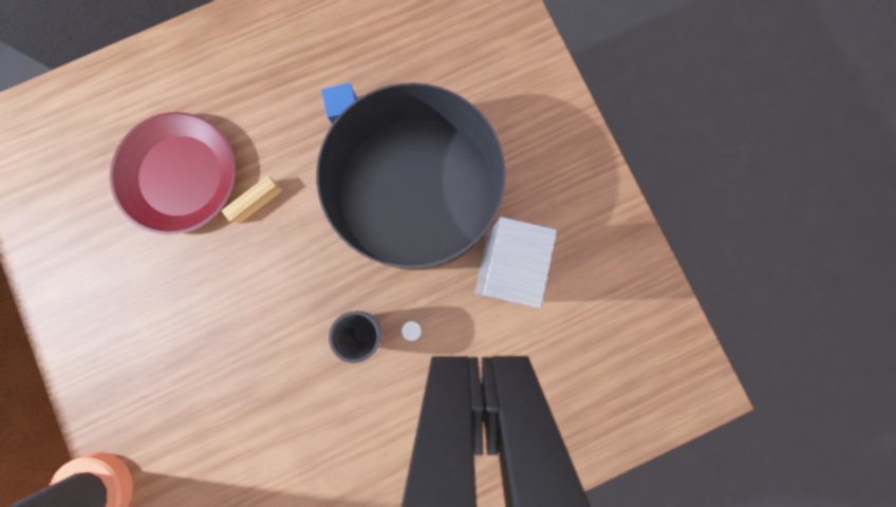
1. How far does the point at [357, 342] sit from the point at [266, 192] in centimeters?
22 cm
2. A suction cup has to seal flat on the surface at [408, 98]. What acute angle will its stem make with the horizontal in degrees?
1°
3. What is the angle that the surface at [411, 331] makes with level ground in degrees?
0°
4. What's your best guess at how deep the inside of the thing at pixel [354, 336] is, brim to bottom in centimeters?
7 cm
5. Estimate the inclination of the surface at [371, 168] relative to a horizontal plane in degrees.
0°
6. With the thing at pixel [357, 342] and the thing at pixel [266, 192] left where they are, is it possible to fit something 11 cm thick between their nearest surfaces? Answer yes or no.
Yes
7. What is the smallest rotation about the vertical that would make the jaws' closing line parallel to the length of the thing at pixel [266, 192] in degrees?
38°
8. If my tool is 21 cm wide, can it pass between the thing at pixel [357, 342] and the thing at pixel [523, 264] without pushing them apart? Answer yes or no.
No
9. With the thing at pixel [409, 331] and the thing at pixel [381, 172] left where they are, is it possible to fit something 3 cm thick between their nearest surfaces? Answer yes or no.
Yes
